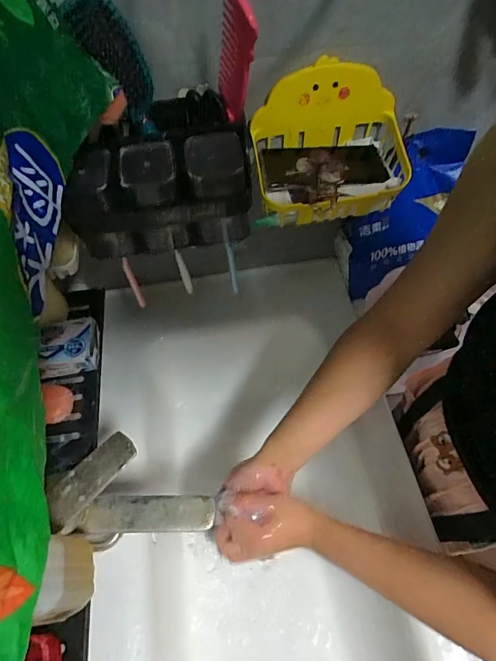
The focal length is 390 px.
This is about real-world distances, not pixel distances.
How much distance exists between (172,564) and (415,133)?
0.732 m

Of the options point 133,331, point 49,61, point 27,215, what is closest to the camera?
point 27,215

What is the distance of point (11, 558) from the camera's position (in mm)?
193

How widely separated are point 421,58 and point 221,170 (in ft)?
0.960

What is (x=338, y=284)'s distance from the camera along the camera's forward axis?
2.376 ft

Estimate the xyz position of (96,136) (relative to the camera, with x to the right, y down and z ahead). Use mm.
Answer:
(-154, -197, 400)

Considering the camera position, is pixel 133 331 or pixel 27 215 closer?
pixel 27 215

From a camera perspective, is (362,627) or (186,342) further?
(186,342)

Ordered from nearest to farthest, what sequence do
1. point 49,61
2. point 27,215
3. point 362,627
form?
point 27,215 < point 49,61 < point 362,627

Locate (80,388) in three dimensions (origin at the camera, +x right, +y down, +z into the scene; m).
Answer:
(-0.205, 0.071, 0.482)

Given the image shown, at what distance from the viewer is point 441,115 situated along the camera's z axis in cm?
53.0

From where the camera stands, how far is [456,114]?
1.735ft

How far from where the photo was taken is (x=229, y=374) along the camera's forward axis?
0.746 meters

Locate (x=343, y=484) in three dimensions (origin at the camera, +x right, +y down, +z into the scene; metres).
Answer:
(0.146, 0.235, 0.600)

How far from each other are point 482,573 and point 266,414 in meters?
0.427

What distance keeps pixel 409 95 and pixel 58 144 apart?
0.434m

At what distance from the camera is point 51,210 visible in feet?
1.032

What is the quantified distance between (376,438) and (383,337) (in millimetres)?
244

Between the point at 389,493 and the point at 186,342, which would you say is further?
the point at 186,342

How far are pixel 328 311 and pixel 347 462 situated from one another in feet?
0.888

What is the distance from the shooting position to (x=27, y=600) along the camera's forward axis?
0.197 m

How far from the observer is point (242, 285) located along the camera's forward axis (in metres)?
0.734

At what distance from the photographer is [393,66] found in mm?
483
